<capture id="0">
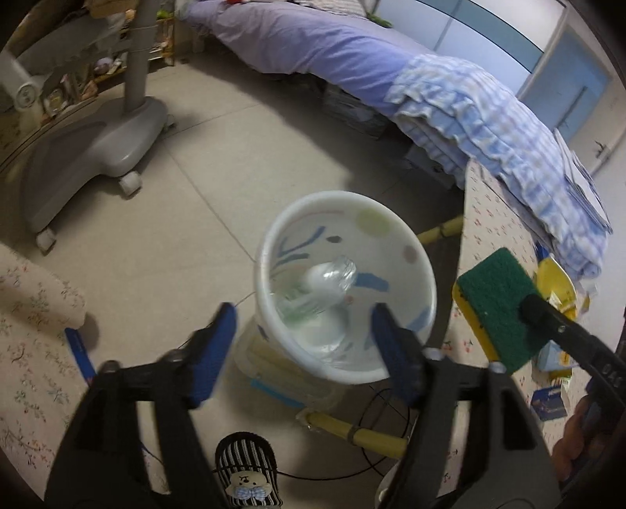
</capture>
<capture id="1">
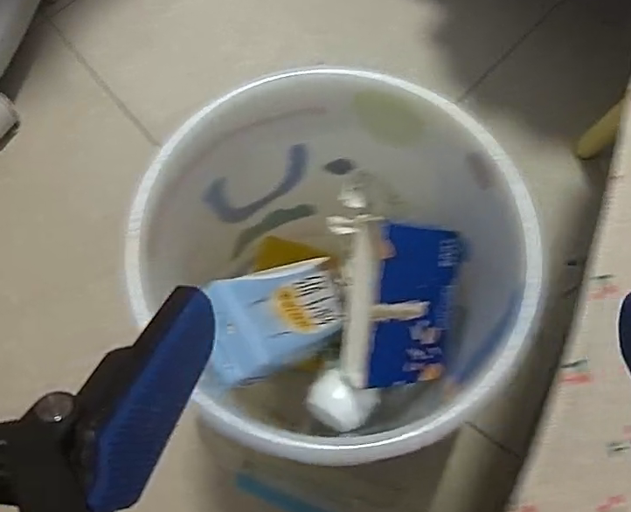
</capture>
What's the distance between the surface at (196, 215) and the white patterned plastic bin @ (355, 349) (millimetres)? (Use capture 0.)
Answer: 462 millimeters
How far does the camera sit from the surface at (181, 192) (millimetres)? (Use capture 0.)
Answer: 558 millimeters
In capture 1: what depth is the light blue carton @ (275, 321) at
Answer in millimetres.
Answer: 275 millimeters
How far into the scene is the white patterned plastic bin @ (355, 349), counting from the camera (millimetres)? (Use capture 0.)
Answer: 281 millimeters
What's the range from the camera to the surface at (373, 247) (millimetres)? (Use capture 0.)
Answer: 292 millimeters
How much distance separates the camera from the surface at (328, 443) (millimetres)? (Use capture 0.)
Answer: 365 millimeters
